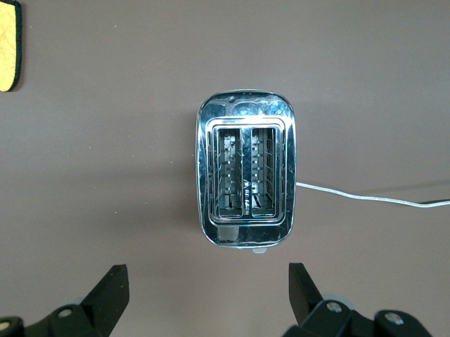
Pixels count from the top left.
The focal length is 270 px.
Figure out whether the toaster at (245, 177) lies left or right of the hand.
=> Right, I think.
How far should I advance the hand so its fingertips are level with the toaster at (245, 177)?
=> Around 10.4 in forward.
